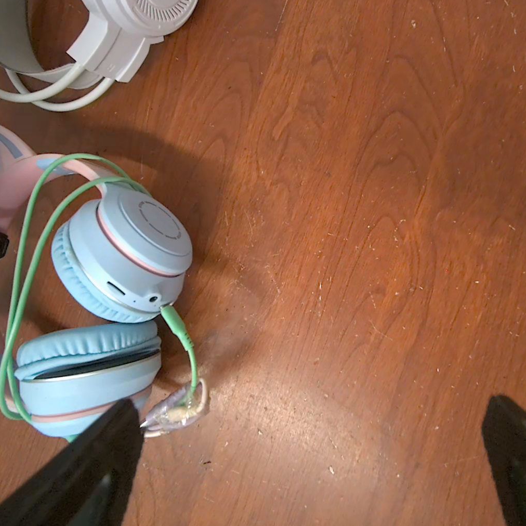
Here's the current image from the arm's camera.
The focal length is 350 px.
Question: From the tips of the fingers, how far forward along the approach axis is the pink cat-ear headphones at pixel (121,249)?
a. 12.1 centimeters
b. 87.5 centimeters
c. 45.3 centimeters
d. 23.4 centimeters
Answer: a.

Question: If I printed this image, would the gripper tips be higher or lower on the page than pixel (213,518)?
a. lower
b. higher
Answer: b.

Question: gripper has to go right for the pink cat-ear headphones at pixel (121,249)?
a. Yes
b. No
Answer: b.

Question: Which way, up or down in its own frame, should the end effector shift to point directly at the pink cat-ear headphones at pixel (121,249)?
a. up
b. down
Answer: b.

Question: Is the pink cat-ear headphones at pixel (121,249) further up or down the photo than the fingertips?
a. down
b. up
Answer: b.

